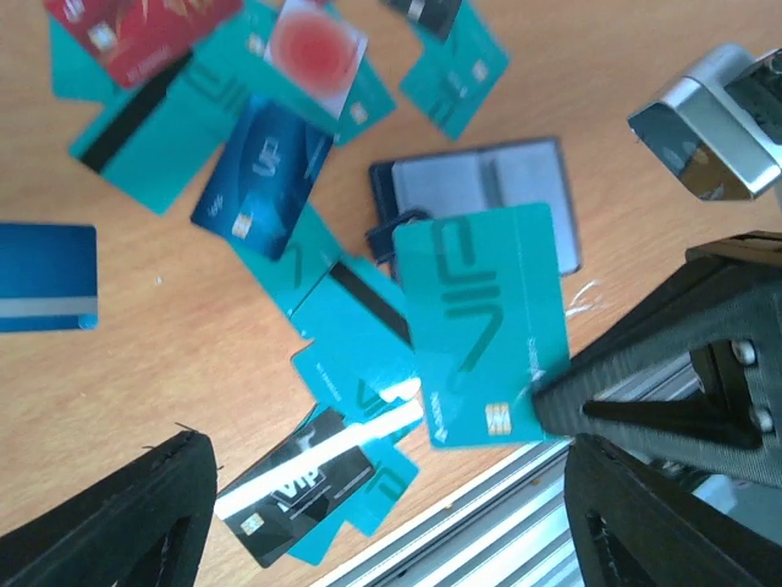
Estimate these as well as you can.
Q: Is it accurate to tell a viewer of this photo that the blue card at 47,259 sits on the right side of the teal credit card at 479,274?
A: no
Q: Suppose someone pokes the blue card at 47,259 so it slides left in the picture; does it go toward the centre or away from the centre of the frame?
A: away from the centre
